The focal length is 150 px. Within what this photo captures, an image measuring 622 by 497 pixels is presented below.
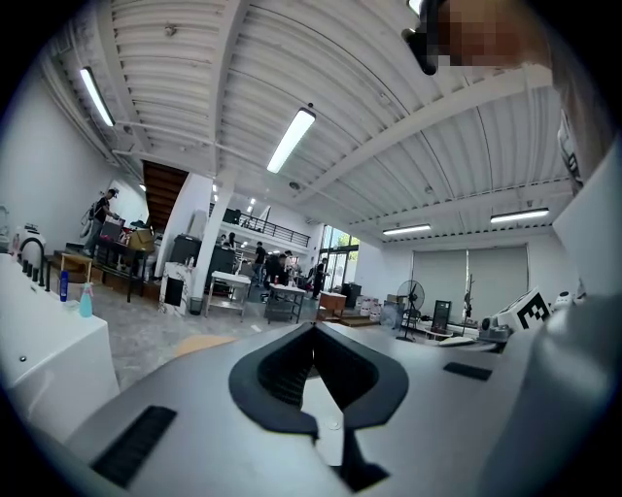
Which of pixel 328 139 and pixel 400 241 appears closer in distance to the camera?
pixel 328 139

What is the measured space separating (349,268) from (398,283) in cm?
176.9

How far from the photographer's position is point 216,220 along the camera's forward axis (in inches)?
100.14

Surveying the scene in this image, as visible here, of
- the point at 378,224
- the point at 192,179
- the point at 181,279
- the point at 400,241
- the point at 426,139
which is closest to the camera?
the point at 426,139

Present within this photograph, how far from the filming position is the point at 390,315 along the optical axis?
385.5 cm

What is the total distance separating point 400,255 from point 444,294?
6.122ft

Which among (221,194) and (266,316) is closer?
(221,194)

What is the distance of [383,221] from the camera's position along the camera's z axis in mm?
3439

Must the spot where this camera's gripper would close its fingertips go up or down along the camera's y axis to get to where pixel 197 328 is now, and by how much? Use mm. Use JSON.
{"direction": "down", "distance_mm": 1086}

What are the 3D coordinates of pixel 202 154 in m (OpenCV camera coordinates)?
(-2.164, -1.892, 2.214)

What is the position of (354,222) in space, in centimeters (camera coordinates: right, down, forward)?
(126.2, -79.6, 419.6)

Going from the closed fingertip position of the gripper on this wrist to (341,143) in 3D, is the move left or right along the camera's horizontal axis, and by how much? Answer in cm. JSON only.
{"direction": "right", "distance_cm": 40.2}

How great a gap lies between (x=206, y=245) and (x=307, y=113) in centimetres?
264.1

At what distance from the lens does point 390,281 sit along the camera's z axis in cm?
461.0

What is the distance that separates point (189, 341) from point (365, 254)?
568.1 cm

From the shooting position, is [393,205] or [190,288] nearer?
[190,288]

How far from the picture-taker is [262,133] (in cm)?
174.0

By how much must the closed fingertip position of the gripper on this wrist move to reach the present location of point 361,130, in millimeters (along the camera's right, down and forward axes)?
(598, -1516, 1343)

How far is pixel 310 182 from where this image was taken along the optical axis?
2.787 meters

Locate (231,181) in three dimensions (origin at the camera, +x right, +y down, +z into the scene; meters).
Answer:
(-1.680, -1.451, 2.706)

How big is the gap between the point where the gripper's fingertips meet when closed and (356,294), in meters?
5.402

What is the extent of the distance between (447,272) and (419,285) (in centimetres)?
188.3

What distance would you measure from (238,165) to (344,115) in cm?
222.4

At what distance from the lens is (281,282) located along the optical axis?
11.181ft

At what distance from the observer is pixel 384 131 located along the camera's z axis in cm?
134.2

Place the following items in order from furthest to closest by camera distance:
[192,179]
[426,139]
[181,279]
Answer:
[192,179] → [181,279] → [426,139]

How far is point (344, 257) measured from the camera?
203.91 inches
